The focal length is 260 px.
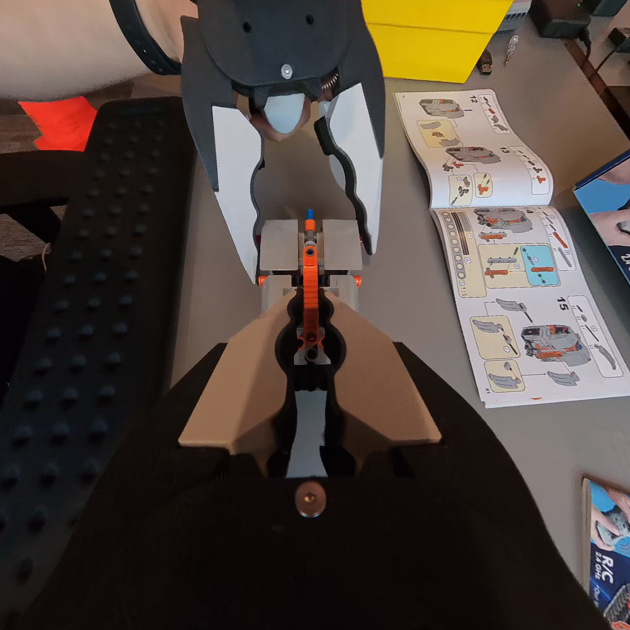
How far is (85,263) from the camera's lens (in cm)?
20.6

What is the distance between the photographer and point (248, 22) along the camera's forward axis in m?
0.124

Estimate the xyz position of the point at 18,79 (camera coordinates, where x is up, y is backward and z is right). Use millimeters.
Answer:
(188, -211, -237)

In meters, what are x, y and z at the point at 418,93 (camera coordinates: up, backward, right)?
(0.271, -0.324, 0.127)

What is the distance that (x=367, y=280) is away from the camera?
0.767 feet

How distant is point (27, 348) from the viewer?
0.182 meters

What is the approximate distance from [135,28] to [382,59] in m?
0.267

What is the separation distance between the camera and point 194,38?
0.125 meters

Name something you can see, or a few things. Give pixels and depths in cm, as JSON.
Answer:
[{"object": "black dotted mat", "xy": [84, 307], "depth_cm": 19.3}, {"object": "open instruction booklet", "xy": [511, 272], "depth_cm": 23.6}, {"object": "yellow bin", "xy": [425, 41], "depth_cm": 29.6}, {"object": "orange toothed beam", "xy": [310, 289], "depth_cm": 14.4}, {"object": "model", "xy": [280, 249], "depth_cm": 17.1}]

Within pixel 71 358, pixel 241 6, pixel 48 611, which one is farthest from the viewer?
pixel 71 358

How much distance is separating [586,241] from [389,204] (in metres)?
0.194

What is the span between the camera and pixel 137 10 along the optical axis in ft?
0.568

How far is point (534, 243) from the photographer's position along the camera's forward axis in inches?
9.64

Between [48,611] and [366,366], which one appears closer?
[48,611]

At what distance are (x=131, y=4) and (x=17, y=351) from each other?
261mm

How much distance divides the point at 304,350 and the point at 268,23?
15.9cm

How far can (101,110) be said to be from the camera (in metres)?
0.267

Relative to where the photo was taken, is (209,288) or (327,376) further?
(209,288)
